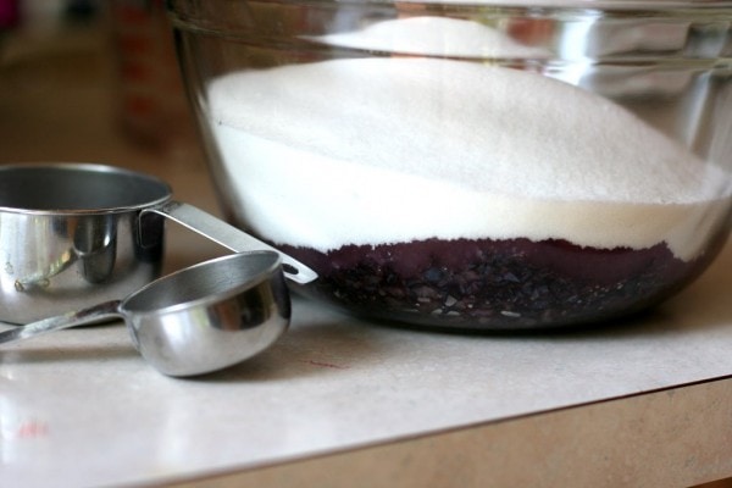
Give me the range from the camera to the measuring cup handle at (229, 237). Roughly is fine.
62cm

